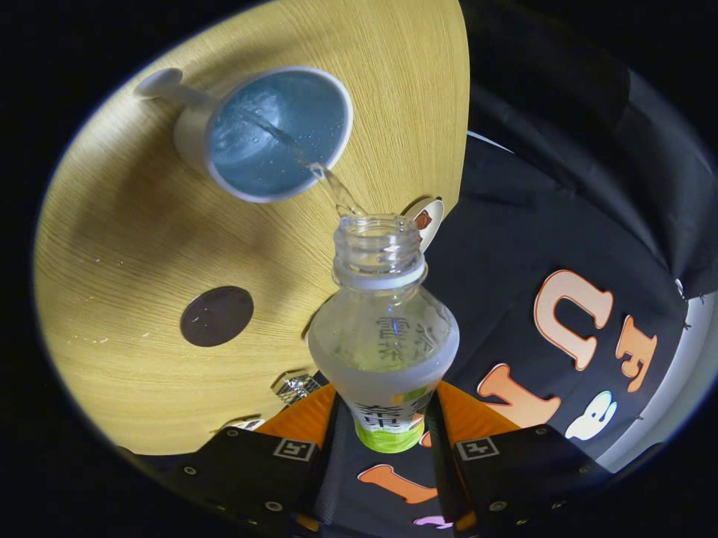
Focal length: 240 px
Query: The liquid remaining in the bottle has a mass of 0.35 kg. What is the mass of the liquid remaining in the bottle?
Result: The liquid remaining in the bottle has a mass of 0.35 kg.
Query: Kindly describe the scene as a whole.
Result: The view is circular, with dark edges, and shows a light wood-grain surface beside black fabric decorated with orange letter shapes. A gripper tilts a clear bottle with a green-and-white label, and a stream of clear liquid runs into a white cup with a handle. A dark round disc also lies on the wooden surface.
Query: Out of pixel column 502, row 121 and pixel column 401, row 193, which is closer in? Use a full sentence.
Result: Of the two, pixel column 502, row 121 and pixel column 401, row 193, the one nearest the camera is pixel column 401, row 193.
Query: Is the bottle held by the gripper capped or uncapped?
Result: Uncapped
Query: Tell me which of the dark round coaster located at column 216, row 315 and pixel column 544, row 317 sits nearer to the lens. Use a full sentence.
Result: The nearer to the camera, of the dark round coaster located at column 216, row 315 and pixel column 544, row 317, is the dark round coaster located at column 216, row 315.
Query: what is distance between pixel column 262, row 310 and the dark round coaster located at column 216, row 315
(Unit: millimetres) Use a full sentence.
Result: Measured in 3D, the distance from pixel column 262, row 310 to the dark round coaster located at column 216, row 315 is 69 millimetres.
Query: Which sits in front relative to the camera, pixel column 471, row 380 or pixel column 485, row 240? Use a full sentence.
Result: Between pixel column 471, row 380 and pixel column 485, row 240, the one more in the foreground is pixel column 471, row 380.
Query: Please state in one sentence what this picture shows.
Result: A gripper with orange and black fingers holds a clear plastic bottle as liquid pours from it into a white cup on a wooden surface.
